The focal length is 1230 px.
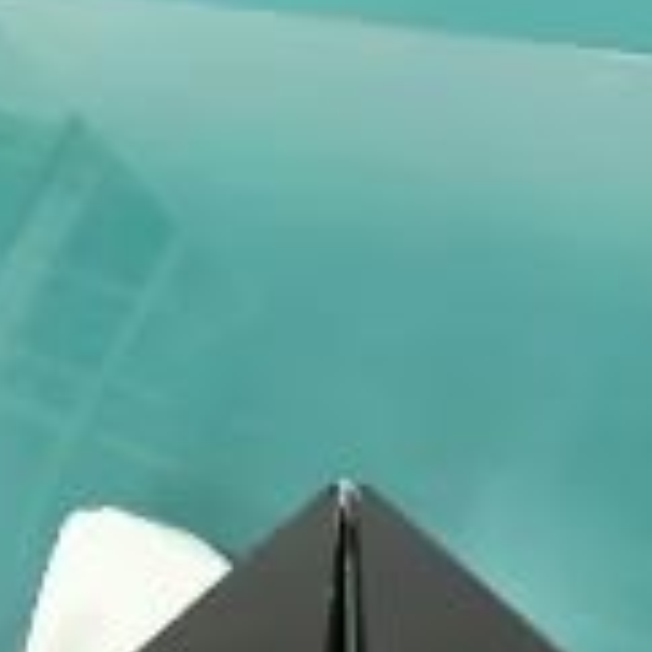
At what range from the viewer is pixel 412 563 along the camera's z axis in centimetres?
14.1

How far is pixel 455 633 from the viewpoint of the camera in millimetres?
122

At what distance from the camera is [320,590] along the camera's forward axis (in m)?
0.132

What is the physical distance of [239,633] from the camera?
0.394ft

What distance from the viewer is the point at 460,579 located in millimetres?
137
